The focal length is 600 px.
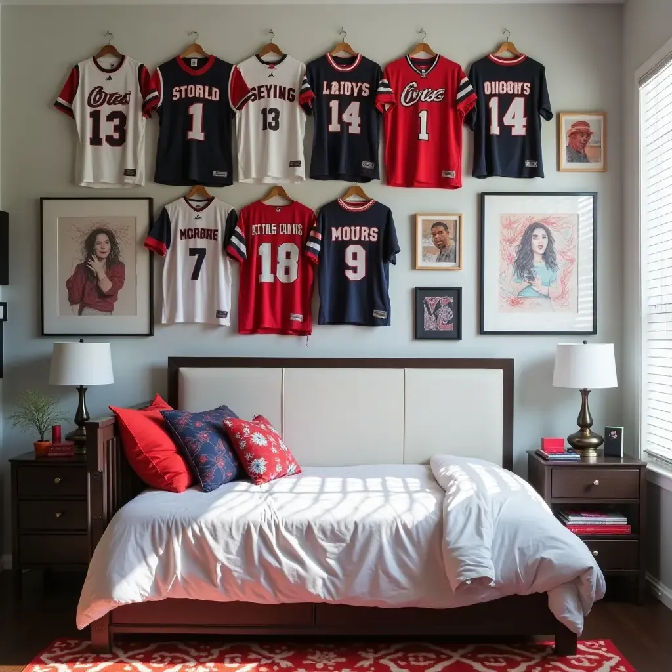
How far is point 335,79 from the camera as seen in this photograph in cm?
323

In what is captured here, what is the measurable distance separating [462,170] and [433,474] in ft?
5.38

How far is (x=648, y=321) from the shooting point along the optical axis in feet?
10.1

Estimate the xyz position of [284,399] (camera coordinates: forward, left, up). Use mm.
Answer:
(3174, 272, -335)

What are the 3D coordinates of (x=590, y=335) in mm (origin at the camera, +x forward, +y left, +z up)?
(3291, -1398, 2)

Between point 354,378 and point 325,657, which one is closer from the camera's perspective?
point 325,657

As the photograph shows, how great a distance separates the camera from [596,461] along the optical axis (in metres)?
2.89

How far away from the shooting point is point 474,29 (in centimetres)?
328

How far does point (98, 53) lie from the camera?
10.7 ft

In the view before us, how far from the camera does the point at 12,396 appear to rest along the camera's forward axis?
330cm

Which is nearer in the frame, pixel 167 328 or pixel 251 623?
pixel 251 623

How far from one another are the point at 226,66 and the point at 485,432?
7.90ft

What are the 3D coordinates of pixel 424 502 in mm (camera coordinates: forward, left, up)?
(2400, -353, -665)

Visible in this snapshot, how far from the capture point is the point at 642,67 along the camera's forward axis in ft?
9.90

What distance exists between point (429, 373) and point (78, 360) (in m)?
1.78

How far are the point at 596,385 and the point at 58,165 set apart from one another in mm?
3050

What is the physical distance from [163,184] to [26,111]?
85 centimetres

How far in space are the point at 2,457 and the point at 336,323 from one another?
1.98 metres

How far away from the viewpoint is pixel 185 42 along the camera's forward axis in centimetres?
328

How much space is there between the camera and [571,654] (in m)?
2.29

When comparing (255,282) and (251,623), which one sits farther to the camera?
(255,282)
